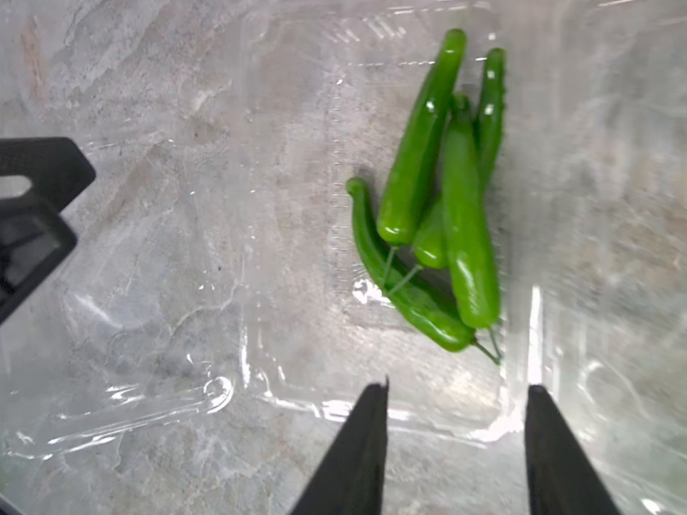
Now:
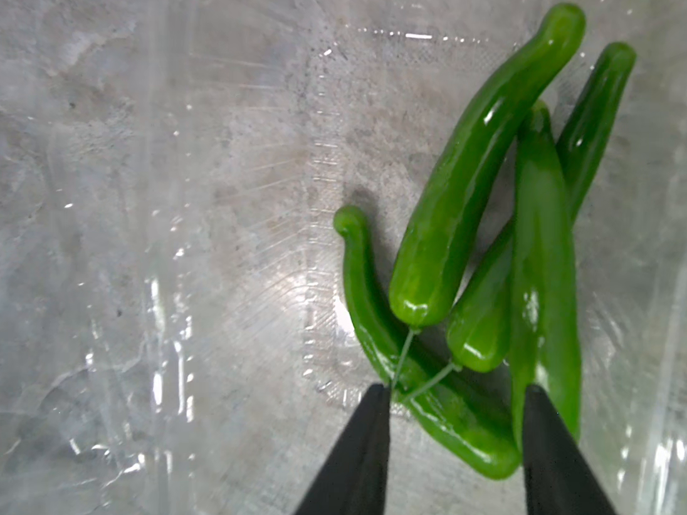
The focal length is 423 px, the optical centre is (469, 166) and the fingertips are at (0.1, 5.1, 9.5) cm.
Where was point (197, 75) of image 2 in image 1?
[265, 107]
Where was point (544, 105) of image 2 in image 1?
[463, 93]
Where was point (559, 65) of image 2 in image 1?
[456, 65]
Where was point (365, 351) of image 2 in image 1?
[370, 275]
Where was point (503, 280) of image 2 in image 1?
[445, 207]
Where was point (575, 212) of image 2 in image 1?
[487, 159]
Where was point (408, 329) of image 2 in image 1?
[390, 247]
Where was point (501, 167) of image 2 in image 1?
[441, 136]
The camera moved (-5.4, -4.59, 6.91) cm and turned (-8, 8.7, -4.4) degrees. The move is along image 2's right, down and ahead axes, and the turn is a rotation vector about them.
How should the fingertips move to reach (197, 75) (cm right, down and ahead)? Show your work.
In image 1: (265, 107)
Lens distortion: small
Without the rotation = (265, 107) rotated by (8, -8.7, 4.4) degrees = (178, 16)
Shift in y = 16 - 75 = -59 px
Pixels from centre = 16 - 166 = -150 px
Depth = (focal length * move down - pixels from centre * move ahead) / shift = (423 * (-4.59) - (-150) * 6.91) / (-59) = (-1941.57 - (-1036.5)) / (-59) = -905.07 / (-59) = 15.3 cm
Right of the camera ~ -9.8 cm
Down from the camera ~ -3.1 cm
From the fingertips = (right, down, depth) - fingertips = (-9.8, -3.1, 15.3) - (0.1, 5.1, 9.5) = (-9.9, -8.2, 5.8) cm
Is that point where the fingertips would close? no
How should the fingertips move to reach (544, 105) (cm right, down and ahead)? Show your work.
In image 1: (463, 93)
Lens distortion: small
Without the rotation = (463, 93) rotated by (8, -8.7, 4.4) degrees = (405, 26)
Shift in x = 405 - 544 = -139 px
Pixels from centre = 405 - 469 = -64 px
Depth = (focal length * move right - pixels from centre * move ahead) / shift = (423 * (-5.4) - (-64) * 6.91) / (-139) = (-2284.2 - (-442.24)) / (-139) = -1841.96 / (-139) = 13.3 cm
Right of the camera = (x - centre x) * depth / focal length = (544 - 469) * 13.3 / 423 = 2.4 cm
Down from the camera = (y - centre y) * depth / focal length = (105 - 166) * 13.3 / 423 = -1.9 cm
From the fingertips = (right, down, depth) - fingertips = (2.4, -1.9, 13.3) - (0.1, 5.1, 9.5) = (2.3, -7.0, 3.8) cm
Is that point where the fingertips would close? no
